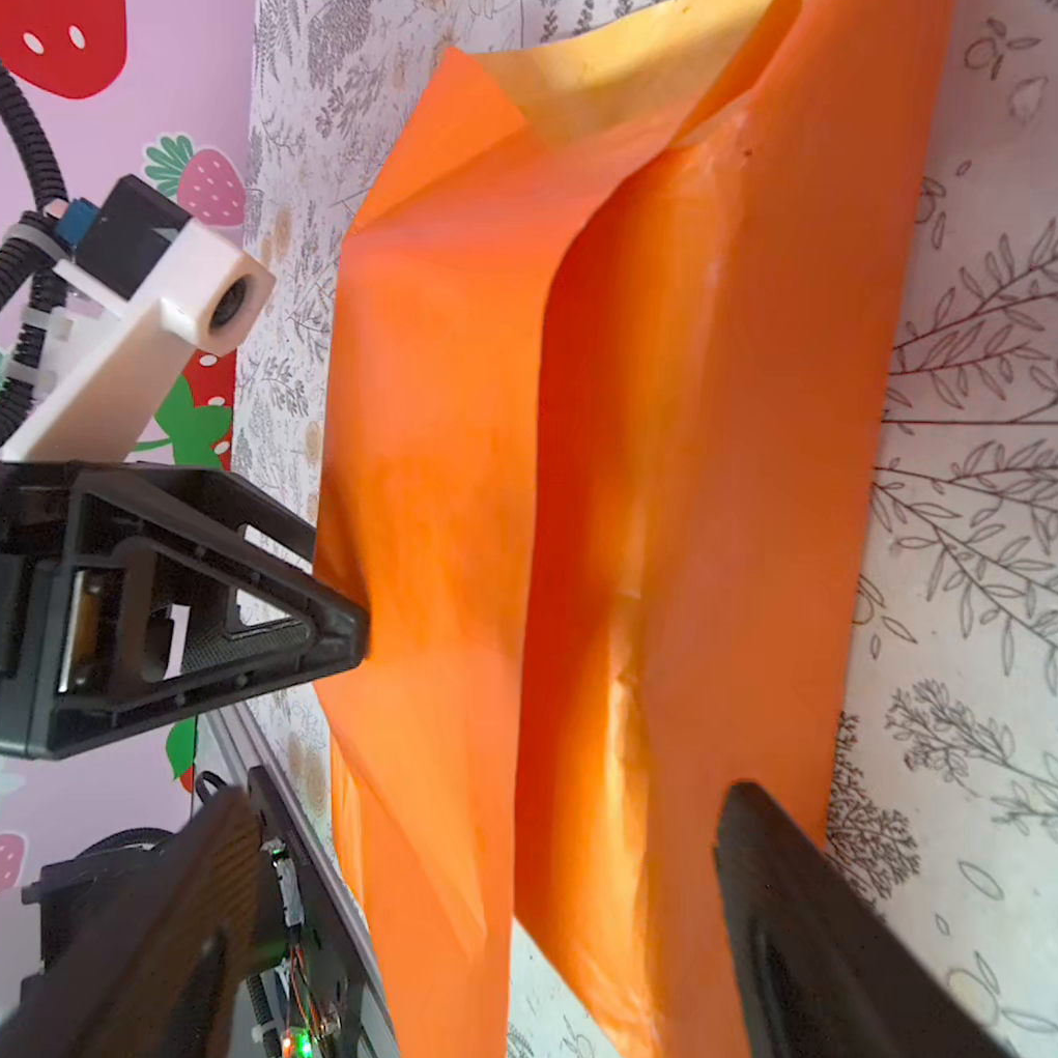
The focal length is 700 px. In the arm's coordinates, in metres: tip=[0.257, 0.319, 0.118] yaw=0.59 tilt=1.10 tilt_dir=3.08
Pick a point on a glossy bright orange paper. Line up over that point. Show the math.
Glossy bright orange paper: at (565, 733)
Spot straight below the gripper: (890, 704)
Error right in the picture ≈ -0.022 m
Error up in the picture ≈ 0.001 m
Picture right, in the arm's axes = (cos(yaw), sin(yaw)) = (cos(0.59), sin(0.59)) = (0.831, 0.556)
Picture up, in the arm's axes = (-sin(yaw), cos(yaw)) = (-0.556, 0.831)
Move = error right * picture right + error up * picture up = -0.022 * (0.831, 0.556) + 0.001 * (-0.556, 0.831) = (-0.019, -0.011) m
Target = tip + move = (0.257, 0.319) + (-0.019, -0.011) = (0.238, 0.308) m
Length of the move = sqrt((-0.019)^2 + (-0.011)^2) = 0.022 m
Lined up before the move (within 0.02 m)? 0.022 >= 0.02, so no
